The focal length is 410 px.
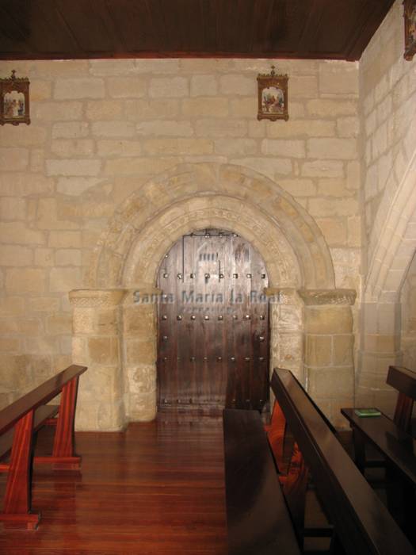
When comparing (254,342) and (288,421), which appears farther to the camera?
(254,342)

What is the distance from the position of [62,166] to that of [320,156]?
2.38 m

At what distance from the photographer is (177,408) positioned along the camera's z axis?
13.7 ft

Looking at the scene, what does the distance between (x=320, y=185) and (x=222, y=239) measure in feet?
3.54

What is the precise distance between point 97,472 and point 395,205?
294cm

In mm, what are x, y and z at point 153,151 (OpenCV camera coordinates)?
(-503, -1162, 3748)

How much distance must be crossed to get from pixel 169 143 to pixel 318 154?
4.51 feet

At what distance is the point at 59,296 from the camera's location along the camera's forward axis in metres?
3.77

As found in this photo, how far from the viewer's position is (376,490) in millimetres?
2566

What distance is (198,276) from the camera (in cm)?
414

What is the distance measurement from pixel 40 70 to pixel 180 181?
167 cm

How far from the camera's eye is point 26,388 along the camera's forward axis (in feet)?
12.4

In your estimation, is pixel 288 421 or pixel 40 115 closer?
pixel 288 421

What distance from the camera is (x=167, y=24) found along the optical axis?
3.24 m

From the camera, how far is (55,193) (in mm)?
3764

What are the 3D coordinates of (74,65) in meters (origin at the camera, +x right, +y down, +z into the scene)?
(-1.23, -1.96, 3.77)

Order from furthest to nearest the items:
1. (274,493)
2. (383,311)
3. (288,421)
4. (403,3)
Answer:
1. (383,311)
2. (403,3)
3. (288,421)
4. (274,493)

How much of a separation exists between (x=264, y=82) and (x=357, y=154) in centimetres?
108

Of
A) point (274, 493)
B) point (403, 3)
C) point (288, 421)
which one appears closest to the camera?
point (274, 493)

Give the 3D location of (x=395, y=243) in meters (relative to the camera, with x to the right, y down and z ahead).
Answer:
(1.48, -0.27, 3.21)

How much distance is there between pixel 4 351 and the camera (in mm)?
3777

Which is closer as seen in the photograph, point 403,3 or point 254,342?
point 403,3

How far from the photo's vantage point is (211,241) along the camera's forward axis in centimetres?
416
